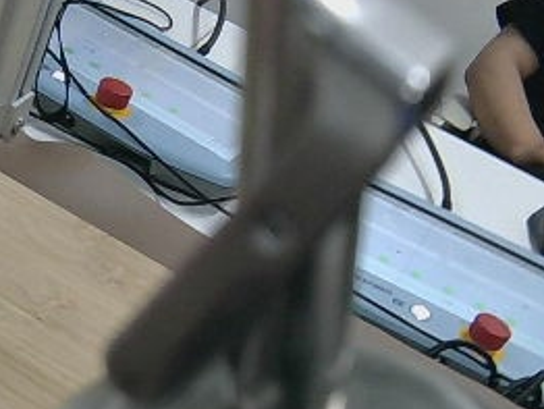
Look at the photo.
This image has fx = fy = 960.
Tell me how far it is between pixel (434, 212) and pixel (243, 407). (in inches) Roughly is fine. Reply in plain English.
Answer: They're about 30 inches apart.
Tell me how far it is between pixel (63, 204) and pixel (397, 28). (in inches) Roughly is fine. Reply in plain English.
Answer: They're about 15 inches apart.
Tell me how far it is between pixel (30, 162) and pixel (424, 30). (in inches) Roughly is fine. Reply in plain English.
Answer: They're about 16 inches apart.
For pixel (63, 204) and pixel (243, 407), whose distance to the camera is larger? Reply in plain English.
Answer: Pixel (63, 204), by depth.
How far is pixel (424, 30) from me, looking through this camera? (in inches) Roughly is fine. Reply in plain English.
Answer: Maybe 5 inches.
Please tell me the depth of pixel (30, 162) as seen from the camera. (in inches) Roughly is fine. Reply in plain English.
Answer: Approximately 20 inches.
